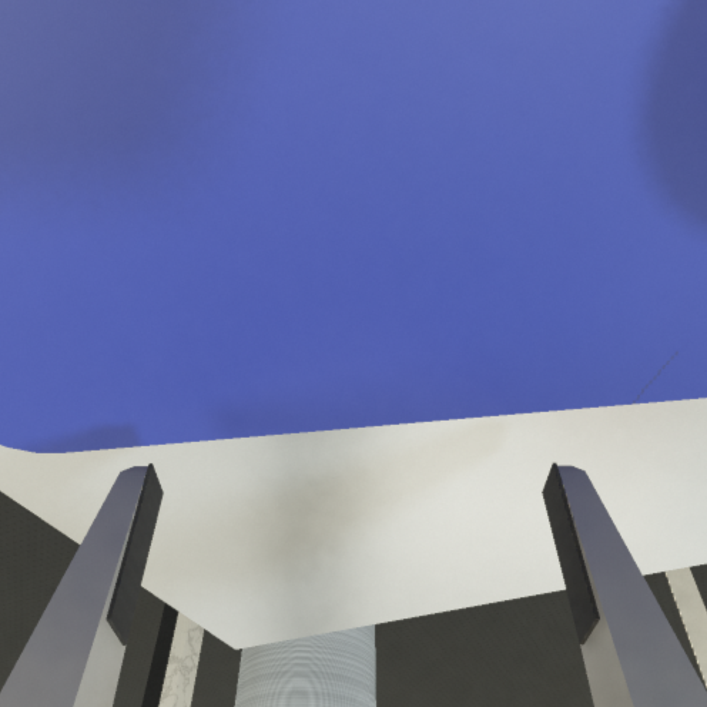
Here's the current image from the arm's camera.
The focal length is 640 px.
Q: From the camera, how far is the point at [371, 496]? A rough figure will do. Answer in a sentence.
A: Looking through the camera, the point at [371, 496] is about 14 cm away.
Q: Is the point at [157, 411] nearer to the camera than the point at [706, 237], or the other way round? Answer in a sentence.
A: Between the point at [706, 237] and the point at [157, 411], the one closer to the camera is the point at [706, 237].
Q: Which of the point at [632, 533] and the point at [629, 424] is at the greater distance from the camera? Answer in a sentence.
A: Comparing how far the point at [632, 533] and the point at [629, 424] are from the camera, the farther is the point at [632, 533].
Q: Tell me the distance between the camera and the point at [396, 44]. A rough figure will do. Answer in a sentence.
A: The point at [396, 44] lies at roughly 7 cm from the camera.
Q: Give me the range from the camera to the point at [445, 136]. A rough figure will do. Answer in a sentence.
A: The point at [445, 136] sits 8 cm from the camera.
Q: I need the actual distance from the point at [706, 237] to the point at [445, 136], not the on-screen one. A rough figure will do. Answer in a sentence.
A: The 3D distance between the point at [706, 237] and the point at [445, 136] comes to 4 cm.
